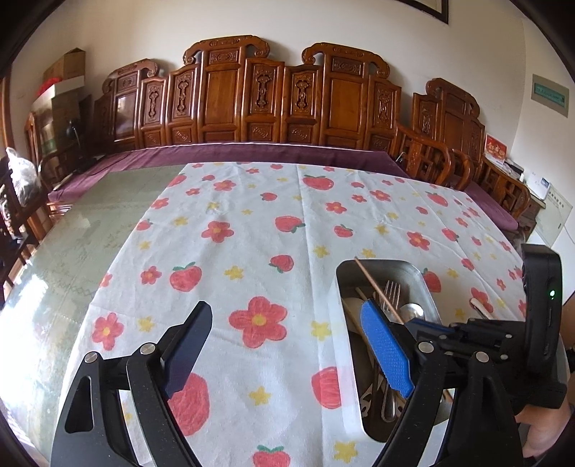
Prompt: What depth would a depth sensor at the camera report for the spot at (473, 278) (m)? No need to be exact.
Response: 0.32

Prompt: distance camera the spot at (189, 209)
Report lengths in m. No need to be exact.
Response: 0.42

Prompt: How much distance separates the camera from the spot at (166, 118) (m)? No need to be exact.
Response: 1.05

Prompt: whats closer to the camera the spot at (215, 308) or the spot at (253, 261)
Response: spot at (215, 308)

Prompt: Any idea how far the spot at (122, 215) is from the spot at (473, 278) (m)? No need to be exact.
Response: 0.77

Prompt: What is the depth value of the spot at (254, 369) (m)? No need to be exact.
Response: 0.21

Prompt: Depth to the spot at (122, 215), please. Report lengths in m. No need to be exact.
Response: 0.40

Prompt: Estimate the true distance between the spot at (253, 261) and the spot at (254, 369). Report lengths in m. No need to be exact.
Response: 0.16

